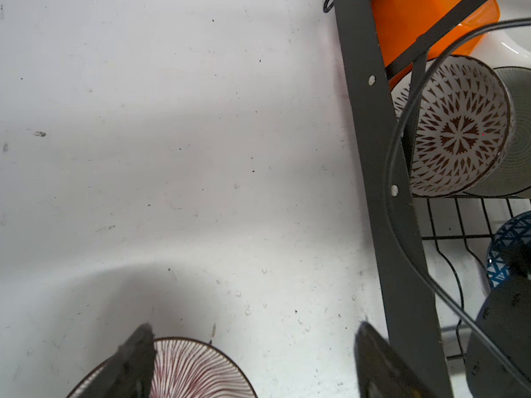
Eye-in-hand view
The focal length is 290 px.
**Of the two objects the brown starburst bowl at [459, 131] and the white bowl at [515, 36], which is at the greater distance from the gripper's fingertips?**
the white bowl

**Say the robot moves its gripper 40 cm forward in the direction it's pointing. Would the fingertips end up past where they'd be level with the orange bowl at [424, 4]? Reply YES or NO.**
YES

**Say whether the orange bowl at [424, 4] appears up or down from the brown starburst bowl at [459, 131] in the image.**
up

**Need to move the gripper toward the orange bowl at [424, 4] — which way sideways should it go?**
right

